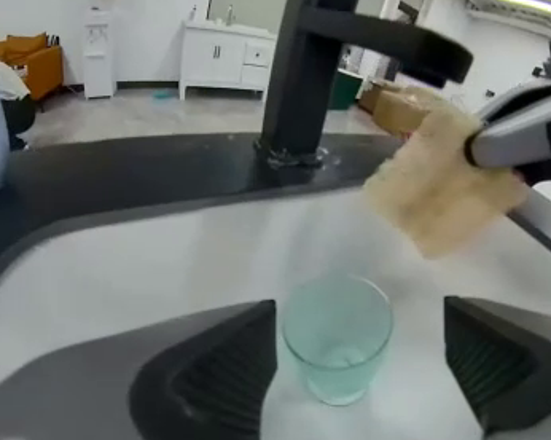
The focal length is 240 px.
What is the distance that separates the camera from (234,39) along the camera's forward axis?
216.4cm

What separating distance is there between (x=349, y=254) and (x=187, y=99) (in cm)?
283.5

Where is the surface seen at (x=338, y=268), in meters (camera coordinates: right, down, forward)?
(0.040, 0.033, 0.154)

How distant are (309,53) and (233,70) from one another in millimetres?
2738

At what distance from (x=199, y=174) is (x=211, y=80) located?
2.725 meters

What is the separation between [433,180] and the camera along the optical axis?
12.7 centimetres

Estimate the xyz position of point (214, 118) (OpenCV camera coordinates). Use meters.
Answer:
(-0.599, -0.901, 2.171)

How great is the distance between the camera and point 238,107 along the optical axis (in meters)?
2.479

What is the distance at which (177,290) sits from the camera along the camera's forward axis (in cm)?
13.6

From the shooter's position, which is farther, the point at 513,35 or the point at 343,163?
the point at 513,35

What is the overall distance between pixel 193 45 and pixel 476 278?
9.266 ft

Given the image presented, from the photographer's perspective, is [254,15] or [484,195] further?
[254,15]

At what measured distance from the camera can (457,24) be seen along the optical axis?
2.818m

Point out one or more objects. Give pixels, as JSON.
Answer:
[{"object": "pale teal see-through cup", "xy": [336, 333]}]

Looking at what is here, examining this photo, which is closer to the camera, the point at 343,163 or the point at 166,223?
the point at 166,223

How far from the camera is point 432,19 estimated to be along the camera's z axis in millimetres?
2738

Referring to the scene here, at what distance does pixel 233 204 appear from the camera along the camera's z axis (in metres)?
0.181

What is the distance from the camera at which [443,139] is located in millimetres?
116
